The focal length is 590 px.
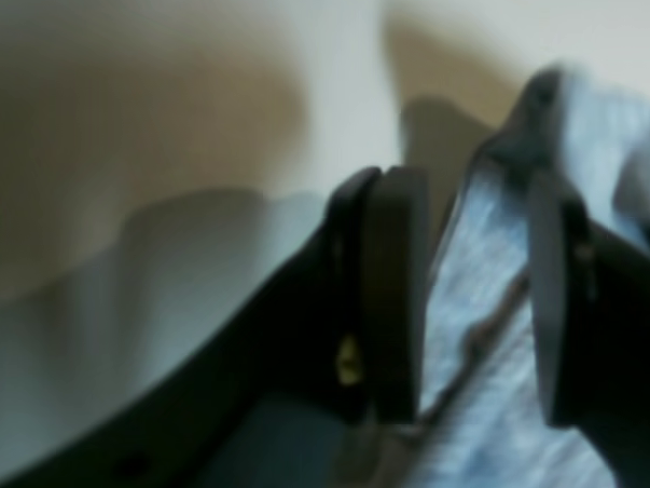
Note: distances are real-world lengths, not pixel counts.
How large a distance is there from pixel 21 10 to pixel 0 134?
3.0 cm

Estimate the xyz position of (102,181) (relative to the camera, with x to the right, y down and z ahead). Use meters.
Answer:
(-0.052, -0.015, 0.163)

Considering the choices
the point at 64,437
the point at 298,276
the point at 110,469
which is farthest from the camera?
the point at 64,437

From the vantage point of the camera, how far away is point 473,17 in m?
0.176

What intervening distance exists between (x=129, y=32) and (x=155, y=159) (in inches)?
1.27

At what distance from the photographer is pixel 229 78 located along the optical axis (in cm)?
16.8

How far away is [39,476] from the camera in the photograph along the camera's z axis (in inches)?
2.40

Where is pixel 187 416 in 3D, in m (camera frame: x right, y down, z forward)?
(-0.014, 0.018, 0.067)

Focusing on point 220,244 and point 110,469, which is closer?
point 110,469

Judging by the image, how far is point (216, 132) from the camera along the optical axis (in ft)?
0.547

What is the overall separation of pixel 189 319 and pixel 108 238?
27 mm

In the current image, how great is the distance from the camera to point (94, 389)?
0.160m

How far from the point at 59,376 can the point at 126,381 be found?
14mm

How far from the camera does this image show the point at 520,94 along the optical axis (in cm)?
17.6

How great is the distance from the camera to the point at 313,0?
6.75 inches

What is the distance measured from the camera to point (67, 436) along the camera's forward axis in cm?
15.8

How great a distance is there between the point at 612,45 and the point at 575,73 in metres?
0.020

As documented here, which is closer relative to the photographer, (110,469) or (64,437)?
(110,469)

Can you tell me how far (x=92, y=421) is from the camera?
0.159 m

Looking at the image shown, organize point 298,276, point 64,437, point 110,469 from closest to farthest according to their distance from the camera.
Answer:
point 110,469
point 298,276
point 64,437

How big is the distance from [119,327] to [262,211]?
0.045 metres

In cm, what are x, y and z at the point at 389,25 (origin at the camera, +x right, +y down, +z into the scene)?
(1.9, -6.3, 17.3)

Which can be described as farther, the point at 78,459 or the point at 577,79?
the point at 577,79
